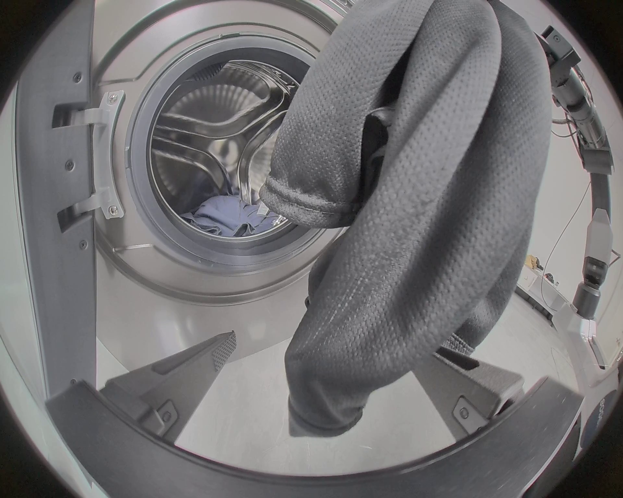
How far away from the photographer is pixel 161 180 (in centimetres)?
32.7

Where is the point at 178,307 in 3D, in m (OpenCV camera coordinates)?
(-0.201, 0.090, 0.207)

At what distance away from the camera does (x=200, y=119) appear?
0.305m

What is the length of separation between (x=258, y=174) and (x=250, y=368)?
21.69 inches

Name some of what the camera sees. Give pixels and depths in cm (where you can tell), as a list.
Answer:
- drum (213, 148): 35.7 cm
- hanging cloth (403, 228)

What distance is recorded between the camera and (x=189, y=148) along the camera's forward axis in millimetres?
324

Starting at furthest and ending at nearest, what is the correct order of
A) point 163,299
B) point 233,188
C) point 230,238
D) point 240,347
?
point 233,188
point 240,347
point 230,238
point 163,299

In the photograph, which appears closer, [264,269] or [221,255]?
[221,255]

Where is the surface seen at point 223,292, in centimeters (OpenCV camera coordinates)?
(-14.4, 7.4, 25.3)

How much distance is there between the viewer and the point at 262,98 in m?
0.369

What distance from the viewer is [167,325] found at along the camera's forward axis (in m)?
0.205

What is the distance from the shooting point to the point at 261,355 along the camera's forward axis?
411 millimetres

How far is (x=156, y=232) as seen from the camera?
0.154 m

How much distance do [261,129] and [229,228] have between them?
0.972 ft

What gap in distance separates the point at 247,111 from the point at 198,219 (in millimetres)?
319

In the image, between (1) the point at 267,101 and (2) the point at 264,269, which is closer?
(2) the point at 264,269

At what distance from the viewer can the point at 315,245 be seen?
1.101ft

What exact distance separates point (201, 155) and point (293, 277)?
1.254 feet
